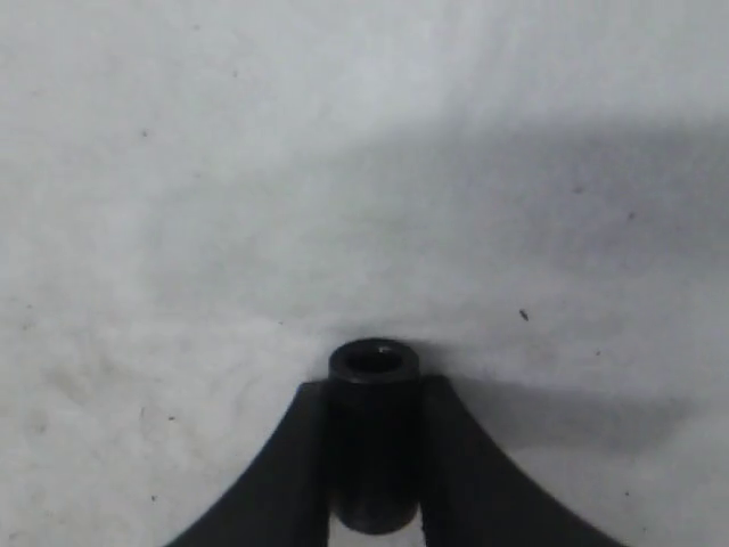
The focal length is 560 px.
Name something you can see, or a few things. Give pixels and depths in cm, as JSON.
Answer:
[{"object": "black sleeve", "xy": [376, 362], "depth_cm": 11.5}]

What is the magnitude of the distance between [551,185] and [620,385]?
44mm

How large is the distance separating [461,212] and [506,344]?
2.9 centimetres

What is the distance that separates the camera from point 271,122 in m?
0.110

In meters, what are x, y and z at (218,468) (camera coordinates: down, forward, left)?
(0.052, 0.133, 0.036)

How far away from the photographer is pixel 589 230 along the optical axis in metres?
0.107

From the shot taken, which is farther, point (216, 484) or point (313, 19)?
point (216, 484)

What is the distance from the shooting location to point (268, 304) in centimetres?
12.0

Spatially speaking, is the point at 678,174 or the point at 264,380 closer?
the point at 678,174

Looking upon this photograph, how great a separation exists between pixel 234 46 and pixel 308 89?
0.053ft

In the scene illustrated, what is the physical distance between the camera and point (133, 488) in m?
0.138

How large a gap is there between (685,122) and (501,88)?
0.033m

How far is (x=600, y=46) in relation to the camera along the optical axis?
0.098m

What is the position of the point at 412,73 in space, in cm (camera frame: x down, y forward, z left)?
(-3.3, 10.4, -0.8)

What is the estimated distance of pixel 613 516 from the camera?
0.124 meters

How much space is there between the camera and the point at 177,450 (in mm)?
134

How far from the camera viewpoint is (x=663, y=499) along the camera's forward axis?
12.0 cm
